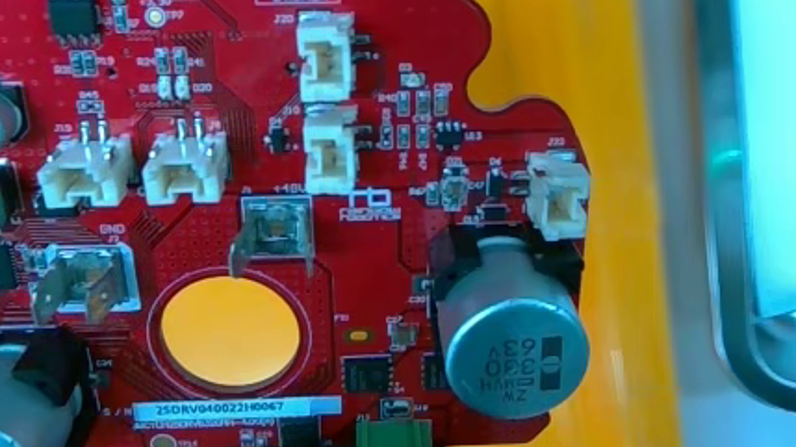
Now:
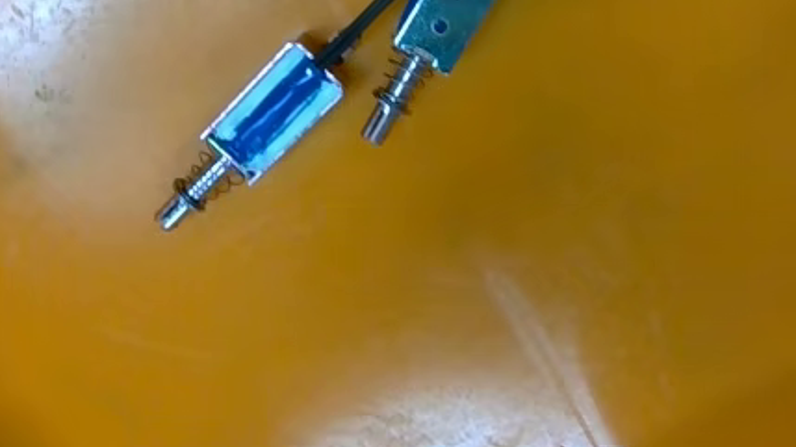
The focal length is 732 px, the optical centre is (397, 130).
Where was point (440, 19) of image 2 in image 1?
out of view
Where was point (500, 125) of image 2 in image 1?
out of view
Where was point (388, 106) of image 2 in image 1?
out of view
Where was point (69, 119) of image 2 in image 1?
out of view
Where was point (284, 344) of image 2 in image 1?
out of view
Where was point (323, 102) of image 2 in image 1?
out of view
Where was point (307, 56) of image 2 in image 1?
out of view
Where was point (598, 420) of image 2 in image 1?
out of view
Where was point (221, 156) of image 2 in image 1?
out of view
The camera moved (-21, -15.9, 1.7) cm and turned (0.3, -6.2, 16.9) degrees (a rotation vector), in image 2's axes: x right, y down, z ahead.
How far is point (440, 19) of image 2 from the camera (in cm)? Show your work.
In image 1: out of view, so can't triangulate
Depth by eye ≈ 15.0 cm
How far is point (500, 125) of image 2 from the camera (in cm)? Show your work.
In image 1: out of view, so can't triangulate
Depth by eye ≈ 16.7 cm
